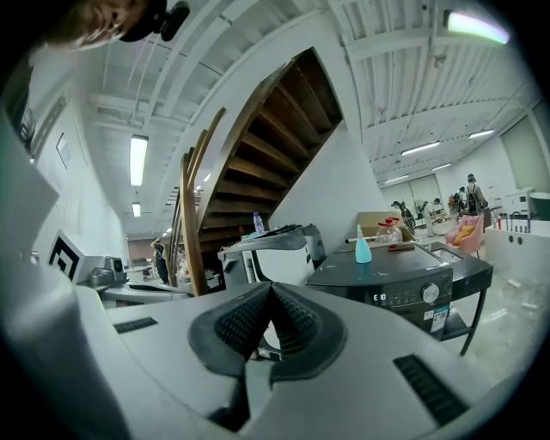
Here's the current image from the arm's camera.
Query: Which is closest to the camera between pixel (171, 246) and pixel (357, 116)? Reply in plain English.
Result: Pretty sure it's pixel (357, 116).
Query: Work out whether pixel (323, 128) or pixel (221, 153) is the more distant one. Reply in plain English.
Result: Pixel (323, 128) is deeper.
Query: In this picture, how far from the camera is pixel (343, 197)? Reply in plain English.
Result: 1.76 metres or so.
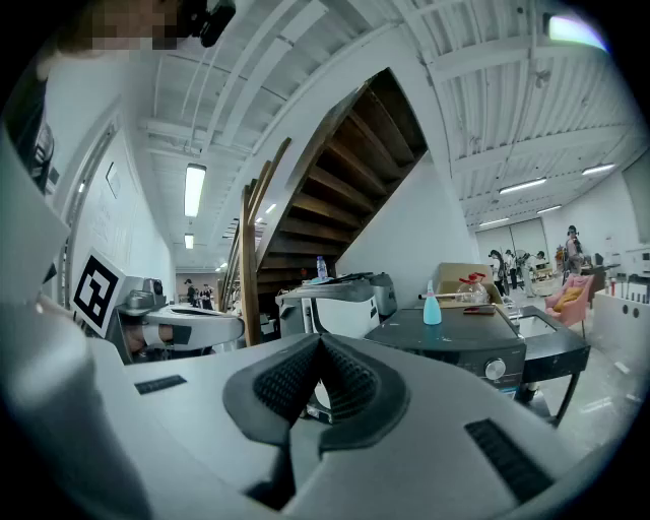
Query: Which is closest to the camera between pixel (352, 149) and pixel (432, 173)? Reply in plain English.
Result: Pretty sure it's pixel (352, 149).
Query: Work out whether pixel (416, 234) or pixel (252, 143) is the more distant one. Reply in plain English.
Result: Pixel (416, 234) is deeper.
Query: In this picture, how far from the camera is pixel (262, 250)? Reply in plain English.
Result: 1.57 metres or so.
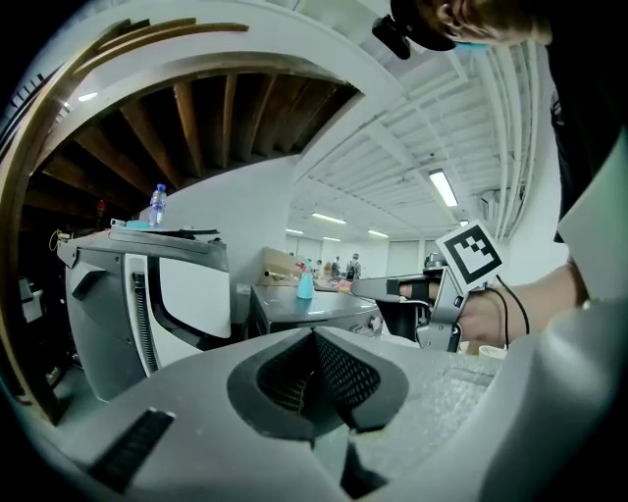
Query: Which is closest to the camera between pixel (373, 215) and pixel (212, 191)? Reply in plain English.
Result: Pretty sure it's pixel (212, 191).
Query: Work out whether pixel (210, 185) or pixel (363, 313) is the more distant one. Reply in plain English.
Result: Pixel (210, 185) is deeper.
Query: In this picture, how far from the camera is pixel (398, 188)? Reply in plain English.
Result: 2.66 metres or so.
